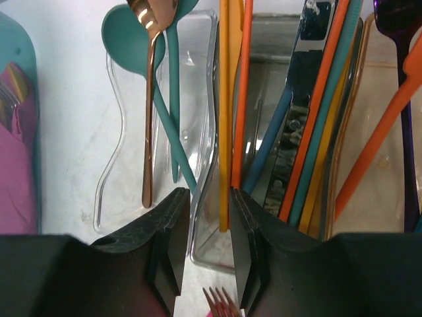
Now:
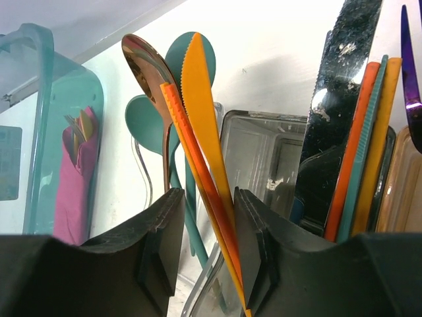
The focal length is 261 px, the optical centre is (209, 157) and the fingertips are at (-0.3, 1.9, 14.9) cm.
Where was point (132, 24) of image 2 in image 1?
out of view
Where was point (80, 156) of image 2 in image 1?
[17, 119]
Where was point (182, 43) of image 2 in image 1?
out of view
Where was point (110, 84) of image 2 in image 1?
[40, 35]
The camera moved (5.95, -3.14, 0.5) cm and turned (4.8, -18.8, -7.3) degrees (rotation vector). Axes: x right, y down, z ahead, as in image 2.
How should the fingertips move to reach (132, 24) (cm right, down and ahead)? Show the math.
In image 1: out of view, so can't triangulate
Estimated depth ≈ 31.0 cm
Right of the camera ≈ -9.2 cm
Down from the camera ≈ -16.0 cm
From the fingertips = (right, down, depth) - fingertips = (-9.2, -16.0, 31.0) - (-0.3, 1.9, 14.9) = (-8.9, -17.9, 16.1) cm
Between the fingers? no
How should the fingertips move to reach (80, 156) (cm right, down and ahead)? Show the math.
In image 1: (17, 119)
Lens distortion: small
Without the rotation = (17, 119) rotated by (-4.8, 18.8, 7.3) degrees = (131, 130)
Disparity in x = 131 - 80 = 51 px
Pixels from centre = 131 - 209 = -78 px
Depth = (focal length · move right - pixels from centre · move ahead) / disparity = (261 · 5.95 - (-78) · 0.5) / 51 = (1552.95 - (-39)) / 51 = 1591.95 / 51 = 31.2 cm
Right of the camera ≈ -15.7 cm
Down from the camera ≈ -0.2 cm
From the fingertips = (right, down, depth) - fingertips = (-15.7, -0.2, 31.2) - (-0.3, 1.9, 14.9) = (-15.4, -2.1, 16.3) cm
Between the fingers? no
